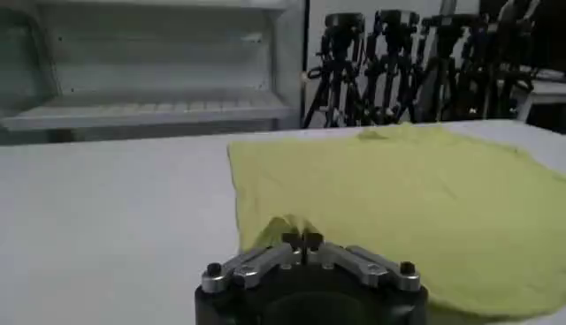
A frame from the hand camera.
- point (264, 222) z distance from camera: 13.0 inches
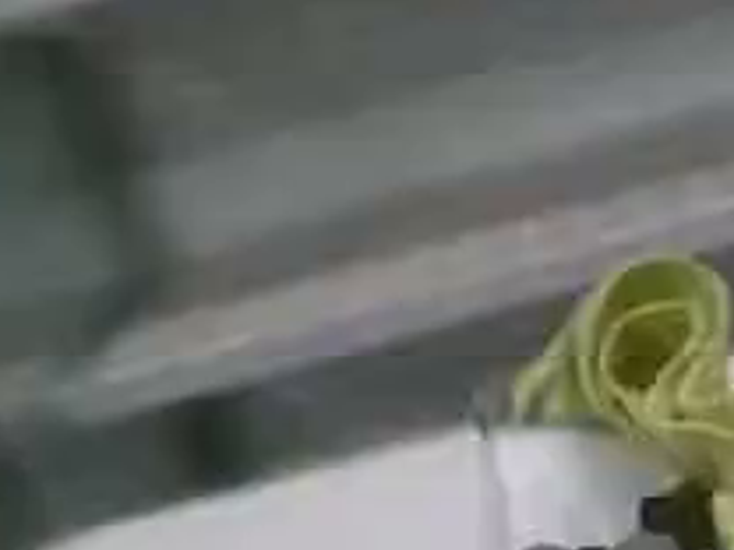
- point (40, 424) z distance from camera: 44.0 inches
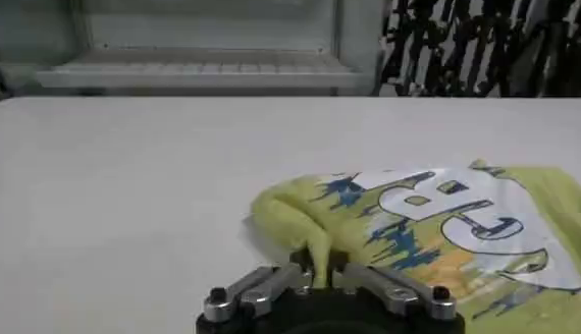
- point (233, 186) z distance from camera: 11.4 inches
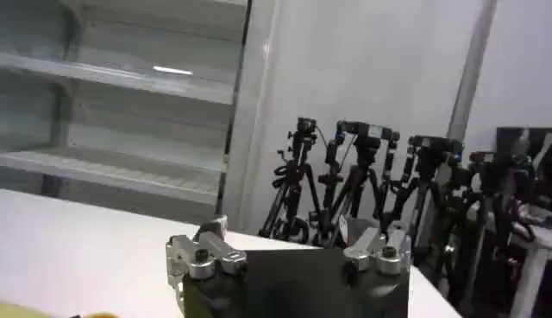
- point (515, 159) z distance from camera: 40.8 inches
